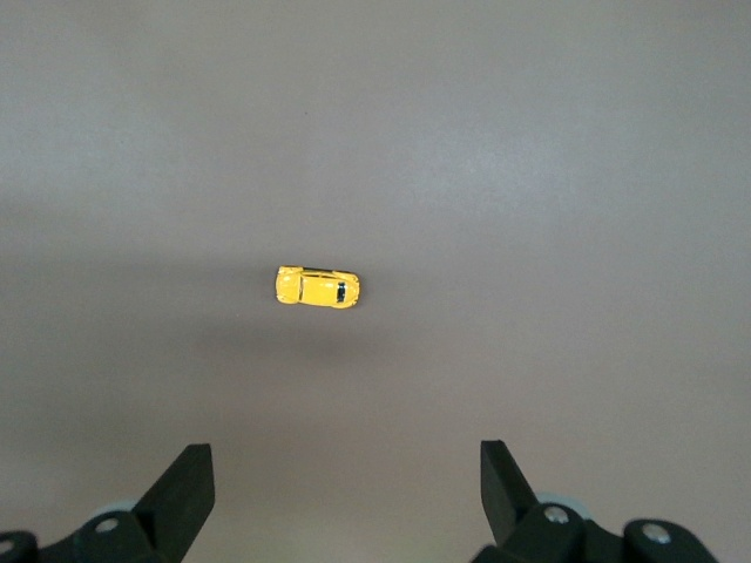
Say whether the yellow beetle car is less than 73 cm from the pincer tips.
Yes.
